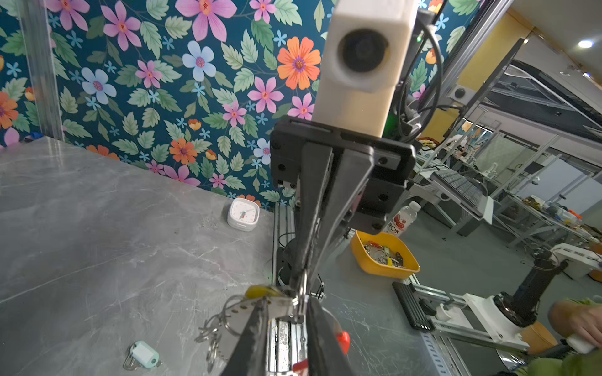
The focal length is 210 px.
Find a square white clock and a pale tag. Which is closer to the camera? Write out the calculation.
Square white clock: pixel (243, 213), depth ≈ 64.5 cm
Pale tag: pixel (143, 355), depth ≈ 34.3 cm
Depths: 34.3 < 64.5
Closer: pale tag
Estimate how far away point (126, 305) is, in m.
0.39
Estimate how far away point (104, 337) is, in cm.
34.4
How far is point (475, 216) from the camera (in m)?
0.53
